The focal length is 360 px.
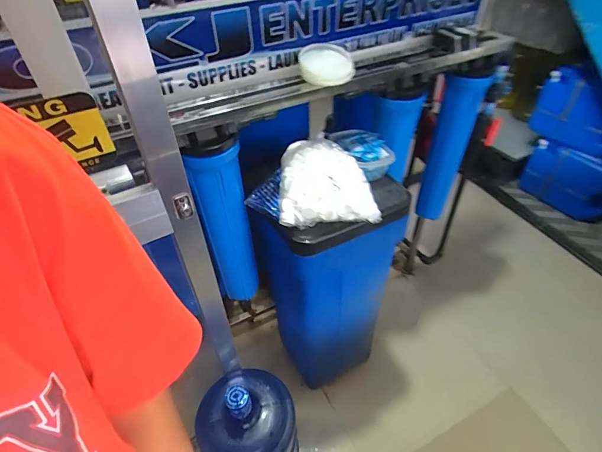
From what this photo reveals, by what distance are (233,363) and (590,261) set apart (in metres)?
1.630

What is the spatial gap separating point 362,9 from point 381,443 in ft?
4.068

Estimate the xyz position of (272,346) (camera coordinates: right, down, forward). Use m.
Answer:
(-0.115, 0.481, 1.455)

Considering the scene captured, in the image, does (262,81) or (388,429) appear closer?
(262,81)

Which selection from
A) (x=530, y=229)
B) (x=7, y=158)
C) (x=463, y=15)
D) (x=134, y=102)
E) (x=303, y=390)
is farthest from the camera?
(x=530, y=229)

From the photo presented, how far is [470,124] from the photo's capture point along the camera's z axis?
1.114 meters

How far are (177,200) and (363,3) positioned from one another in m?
0.559

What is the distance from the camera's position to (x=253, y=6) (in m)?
0.700

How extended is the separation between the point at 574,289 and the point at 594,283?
0.256ft

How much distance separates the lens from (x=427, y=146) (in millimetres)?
1269

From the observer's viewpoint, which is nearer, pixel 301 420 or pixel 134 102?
pixel 134 102

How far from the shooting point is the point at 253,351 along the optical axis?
146.0 centimetres

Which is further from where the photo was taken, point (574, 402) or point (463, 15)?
point (574, 402)

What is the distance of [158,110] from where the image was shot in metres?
0.482

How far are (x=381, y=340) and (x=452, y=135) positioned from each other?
2.684 feet

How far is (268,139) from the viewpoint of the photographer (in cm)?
89.3

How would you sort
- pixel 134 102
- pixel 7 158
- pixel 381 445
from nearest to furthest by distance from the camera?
pixel 7 158 < pixel 134 102 < pixel 381 445

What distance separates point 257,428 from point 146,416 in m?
0.664

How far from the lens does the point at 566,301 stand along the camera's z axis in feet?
5.380

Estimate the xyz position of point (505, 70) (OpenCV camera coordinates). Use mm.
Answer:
(551, -420, 981)

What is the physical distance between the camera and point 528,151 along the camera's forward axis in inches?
73.92

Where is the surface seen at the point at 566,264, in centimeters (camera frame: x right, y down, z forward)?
(121.9, 17.8, 167.0)

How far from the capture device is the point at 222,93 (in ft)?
2.531
